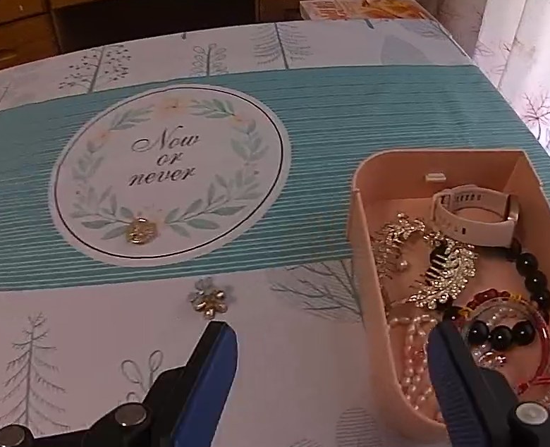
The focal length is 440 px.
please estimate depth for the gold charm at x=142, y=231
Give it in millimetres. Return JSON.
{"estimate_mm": 287}

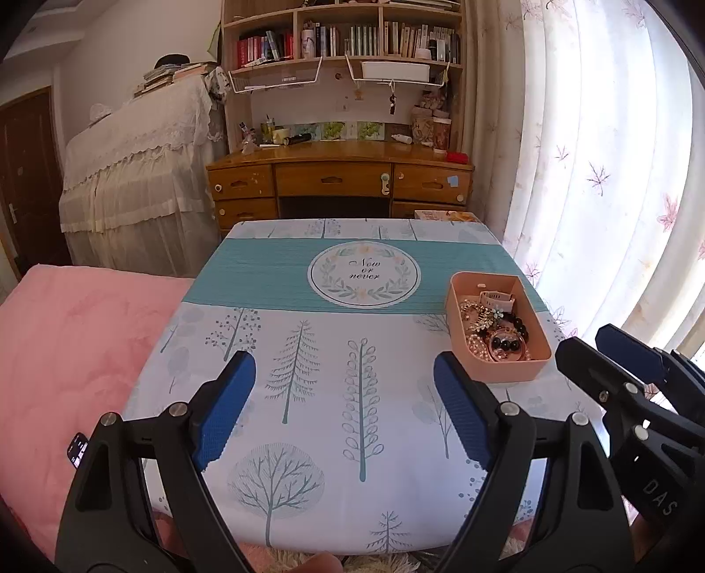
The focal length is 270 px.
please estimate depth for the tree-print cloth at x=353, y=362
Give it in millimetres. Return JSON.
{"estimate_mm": 327}

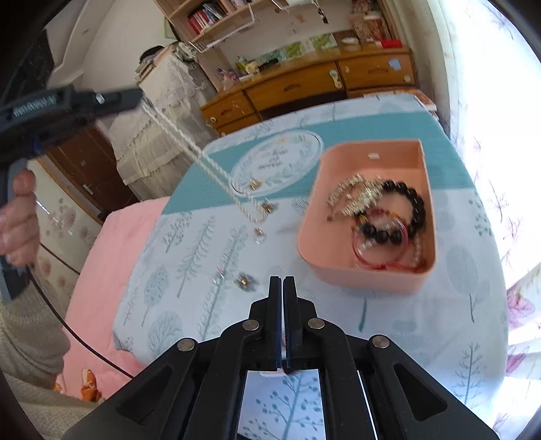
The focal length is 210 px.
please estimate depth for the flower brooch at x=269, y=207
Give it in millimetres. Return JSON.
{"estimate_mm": 306}

